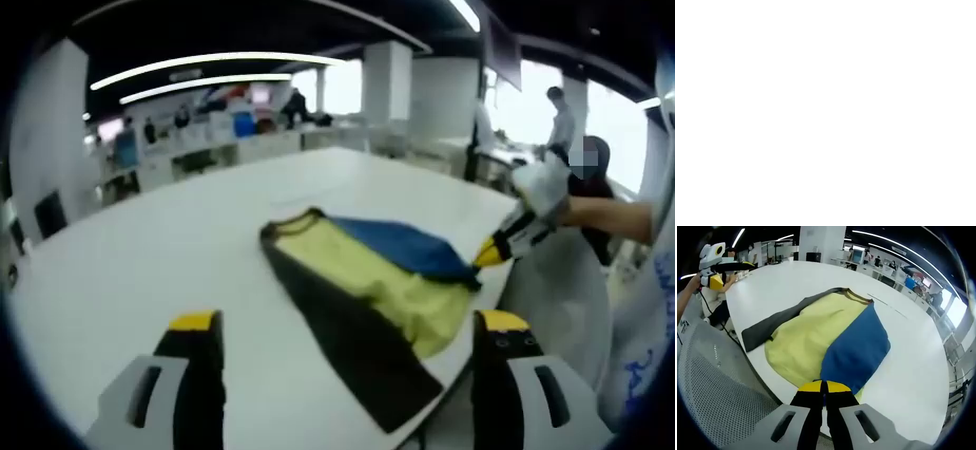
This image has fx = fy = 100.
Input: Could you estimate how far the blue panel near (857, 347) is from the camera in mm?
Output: 213 mm.
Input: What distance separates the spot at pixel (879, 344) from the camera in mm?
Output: 226 mm.
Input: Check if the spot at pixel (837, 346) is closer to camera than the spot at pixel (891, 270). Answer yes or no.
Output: Yes.
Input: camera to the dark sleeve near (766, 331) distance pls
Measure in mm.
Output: 225 mm.
